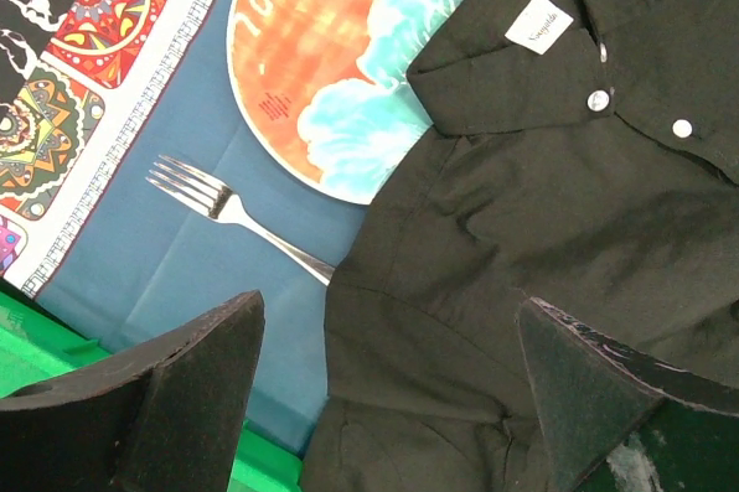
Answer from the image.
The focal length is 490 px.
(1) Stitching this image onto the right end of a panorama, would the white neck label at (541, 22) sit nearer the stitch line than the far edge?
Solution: No
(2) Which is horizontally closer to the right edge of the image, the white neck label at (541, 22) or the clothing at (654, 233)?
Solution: The clothing
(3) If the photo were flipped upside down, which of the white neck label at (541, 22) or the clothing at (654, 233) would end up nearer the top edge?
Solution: The clothing
